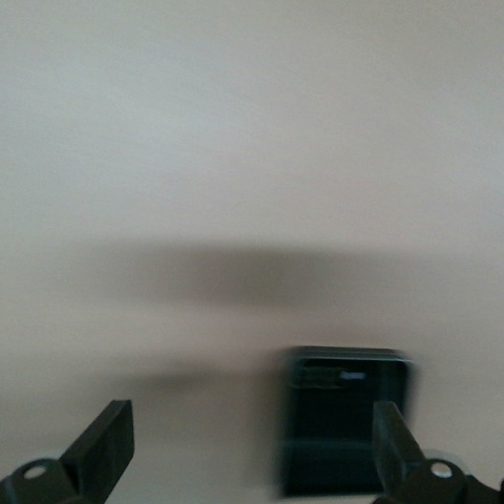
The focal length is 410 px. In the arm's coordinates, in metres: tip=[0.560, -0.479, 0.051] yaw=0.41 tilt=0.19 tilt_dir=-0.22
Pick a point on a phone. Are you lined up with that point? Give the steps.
Phone: pixel (344, 435)
Where the gripper would land: (243, 349)
Offset right in the picture ~ 0.054 m
Offset up in the picture ~ -0.051 m
Picture right, in the arm's axes = (cos(yaw), sin(yaw)) = (cos(0.41), sin(0.41)) = (0.917, 0.399)
Picture up, in the arm's axes = (-sin(yaw), cos(yaw)) = (-0.399, 0.917)
Move = offset right * picture right + offset up * picture up = 0.054 * (0.917, 0.399) + (-0.051) * (-0.399, 0.917) = (0.070, -0.025) m
Target = tip + move = (0.560, -0.479) + (0.070, -0.025) = (0.630, -0.504) m
Distance to move = sqrt(0.070**2 + (-0.025)**2) = 0.074 m
Lined up (within 0.02 m)? 0.074 >= 0.02, so no
